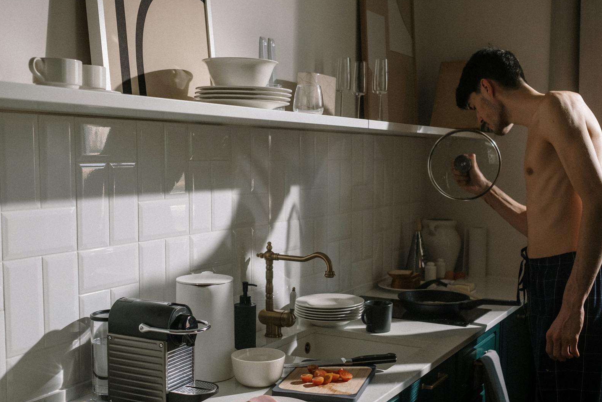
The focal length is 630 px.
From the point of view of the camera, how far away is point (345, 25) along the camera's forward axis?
265cm

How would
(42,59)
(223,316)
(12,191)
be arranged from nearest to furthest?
1. (42,59)
2. (12,191)
3. (223,316)

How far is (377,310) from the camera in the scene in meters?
2.09

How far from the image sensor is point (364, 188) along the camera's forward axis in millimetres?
2741

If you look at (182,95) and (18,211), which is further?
(182,95)

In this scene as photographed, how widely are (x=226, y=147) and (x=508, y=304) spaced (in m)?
1.33

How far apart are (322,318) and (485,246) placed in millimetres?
1337

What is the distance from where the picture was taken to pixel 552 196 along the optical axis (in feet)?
7.31

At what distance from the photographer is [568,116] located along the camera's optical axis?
6.89 feet

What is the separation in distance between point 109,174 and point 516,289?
1.98m

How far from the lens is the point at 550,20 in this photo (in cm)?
297

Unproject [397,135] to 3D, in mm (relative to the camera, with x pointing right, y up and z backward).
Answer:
(453, 305, -2967)

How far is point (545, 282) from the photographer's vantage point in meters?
2.27

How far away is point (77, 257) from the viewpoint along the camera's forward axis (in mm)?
1496

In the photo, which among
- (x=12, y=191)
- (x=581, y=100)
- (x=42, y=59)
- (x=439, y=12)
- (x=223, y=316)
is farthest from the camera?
(x=439, y=12)

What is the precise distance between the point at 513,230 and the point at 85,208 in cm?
225

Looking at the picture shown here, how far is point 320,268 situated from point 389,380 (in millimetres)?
860

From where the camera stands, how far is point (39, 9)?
138cm

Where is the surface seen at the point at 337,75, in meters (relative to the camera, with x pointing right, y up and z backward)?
(0.13, 0.45, -2.28)

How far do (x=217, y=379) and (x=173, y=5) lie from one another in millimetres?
998

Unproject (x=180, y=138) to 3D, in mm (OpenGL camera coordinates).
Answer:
(-337, 176, -1778)

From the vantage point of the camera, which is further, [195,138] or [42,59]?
[195,138]

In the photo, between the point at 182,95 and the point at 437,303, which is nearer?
the point at 182,95
